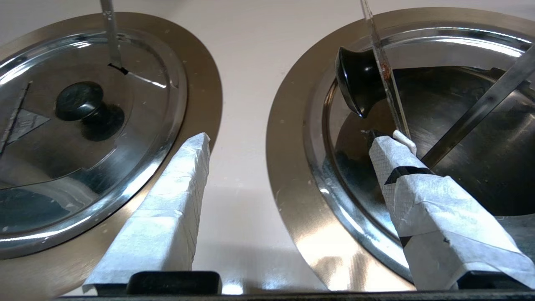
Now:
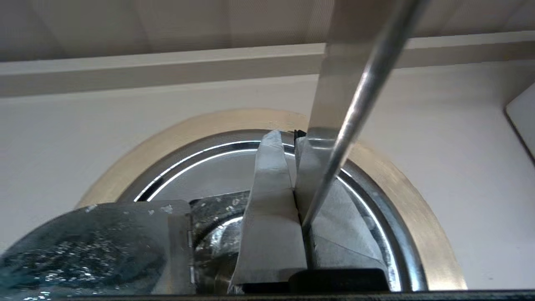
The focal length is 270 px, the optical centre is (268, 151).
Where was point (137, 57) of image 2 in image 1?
out of view
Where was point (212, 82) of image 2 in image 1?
out of view
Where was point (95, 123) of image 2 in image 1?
[321, 14]
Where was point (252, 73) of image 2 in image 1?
out of view
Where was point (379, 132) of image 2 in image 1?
out of view
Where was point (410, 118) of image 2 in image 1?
out of view
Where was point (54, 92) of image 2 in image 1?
out of view
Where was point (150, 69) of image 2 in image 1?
out of view
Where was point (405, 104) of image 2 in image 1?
out of view
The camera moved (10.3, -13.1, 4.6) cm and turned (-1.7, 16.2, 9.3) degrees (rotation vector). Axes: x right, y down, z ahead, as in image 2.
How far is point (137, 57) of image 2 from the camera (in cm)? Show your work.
Same point in image 1: out of view, so can't triangulate
Estimated depth ≈ 24.0 cm
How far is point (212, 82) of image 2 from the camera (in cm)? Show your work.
Same point in image 1: out of view, so can't triangulate
Estimated depth ≈ 26.7 cm
